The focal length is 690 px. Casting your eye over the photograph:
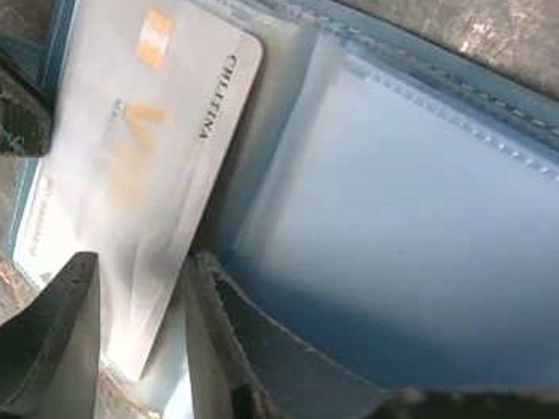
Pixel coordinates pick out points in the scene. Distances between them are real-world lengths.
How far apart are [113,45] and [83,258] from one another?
0.164 ft

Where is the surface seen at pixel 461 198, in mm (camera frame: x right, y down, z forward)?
(27, -2, 115)

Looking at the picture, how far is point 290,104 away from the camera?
130 millimetres

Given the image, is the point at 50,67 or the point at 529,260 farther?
the point at 50,67

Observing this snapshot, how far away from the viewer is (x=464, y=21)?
11.7 centimetres

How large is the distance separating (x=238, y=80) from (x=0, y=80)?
0.193 ft

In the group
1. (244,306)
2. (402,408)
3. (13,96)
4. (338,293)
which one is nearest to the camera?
(402,408)

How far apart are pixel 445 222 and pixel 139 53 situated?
73 mm

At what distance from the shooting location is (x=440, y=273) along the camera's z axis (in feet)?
0.386

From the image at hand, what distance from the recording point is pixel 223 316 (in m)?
0.103

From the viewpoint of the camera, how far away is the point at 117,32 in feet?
0.489

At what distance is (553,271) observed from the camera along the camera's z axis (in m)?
0.108

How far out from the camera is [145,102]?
146 mm

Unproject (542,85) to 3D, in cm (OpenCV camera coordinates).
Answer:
(3.9, -1.9, 11.2)

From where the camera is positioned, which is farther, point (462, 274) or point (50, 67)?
point (50, 67)

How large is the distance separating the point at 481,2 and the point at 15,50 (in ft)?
0.406

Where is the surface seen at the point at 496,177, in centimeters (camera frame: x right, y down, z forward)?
(3.2, -0.5, 11.1)

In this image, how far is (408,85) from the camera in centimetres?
11.7

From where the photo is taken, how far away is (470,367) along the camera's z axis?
0.116 meters

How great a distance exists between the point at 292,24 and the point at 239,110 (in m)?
0.019

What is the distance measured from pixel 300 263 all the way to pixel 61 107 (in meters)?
0.074

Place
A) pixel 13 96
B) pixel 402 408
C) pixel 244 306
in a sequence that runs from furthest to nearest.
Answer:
pixel 13 96 > pixel 244 306 > pixel 402 408

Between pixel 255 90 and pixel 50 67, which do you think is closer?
pixel 255 90
